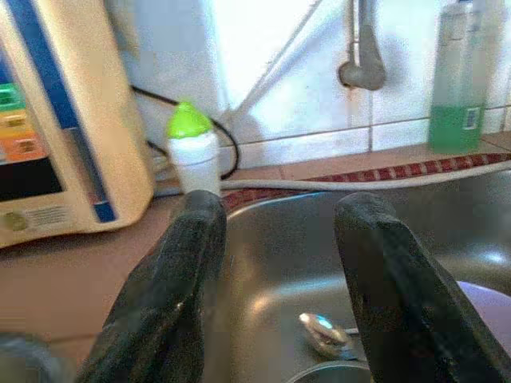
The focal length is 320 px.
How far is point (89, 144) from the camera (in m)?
0.26
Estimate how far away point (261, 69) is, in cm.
39.7
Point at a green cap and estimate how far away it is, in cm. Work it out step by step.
Location: (188, 123)
Endpoints: (169, 120), (209, 120)
Size in pixels = 209 - 169 = 40 px
Real size ≈ 4.0 cm
Distance from the camera = focal length · real size / size in pixels = 320 · 4.0 / 40 = 32.0 cm
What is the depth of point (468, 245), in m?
0.41
